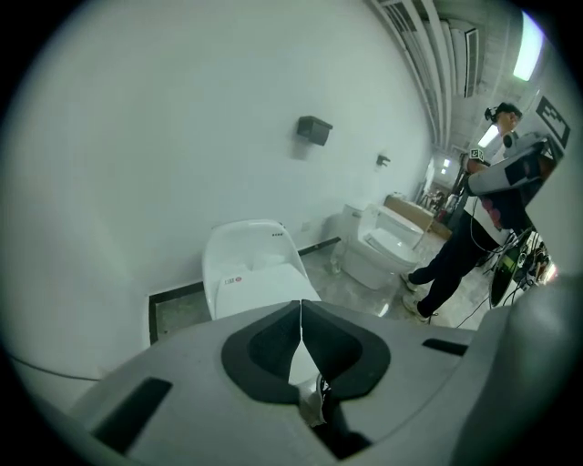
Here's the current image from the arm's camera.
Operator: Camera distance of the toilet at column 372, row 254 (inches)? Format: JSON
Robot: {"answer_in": 39.0}
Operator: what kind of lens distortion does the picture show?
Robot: fisheye, with dark rounded corners
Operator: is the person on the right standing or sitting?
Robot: standing up
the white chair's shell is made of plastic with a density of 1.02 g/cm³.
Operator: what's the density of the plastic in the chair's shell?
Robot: 1.02 g/cm³
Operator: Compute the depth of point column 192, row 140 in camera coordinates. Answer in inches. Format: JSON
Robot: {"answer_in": 16.7}
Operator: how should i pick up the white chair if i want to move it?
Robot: grip the top of the backrest firmly and lift gently
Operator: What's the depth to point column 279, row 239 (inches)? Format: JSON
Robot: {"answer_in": 23.6}
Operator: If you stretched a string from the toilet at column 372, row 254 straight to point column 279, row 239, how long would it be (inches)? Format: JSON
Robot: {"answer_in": 30.9}
